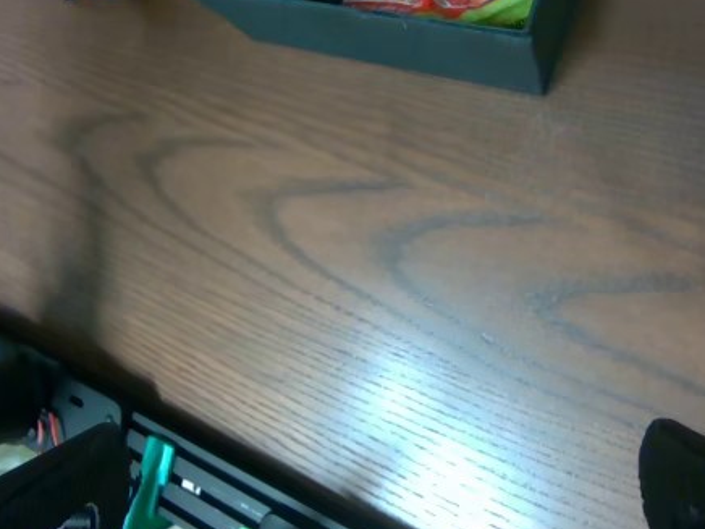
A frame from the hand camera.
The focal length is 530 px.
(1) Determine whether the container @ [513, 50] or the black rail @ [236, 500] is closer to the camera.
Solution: container
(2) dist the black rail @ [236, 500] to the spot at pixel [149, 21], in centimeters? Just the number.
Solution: 36.0
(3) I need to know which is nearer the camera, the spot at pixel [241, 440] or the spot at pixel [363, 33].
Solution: spot at pixel [363, 33]
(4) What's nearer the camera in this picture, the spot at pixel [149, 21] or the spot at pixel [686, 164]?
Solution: spot at pixel [686, 164]
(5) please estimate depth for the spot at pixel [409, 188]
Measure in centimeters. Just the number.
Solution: 32.4
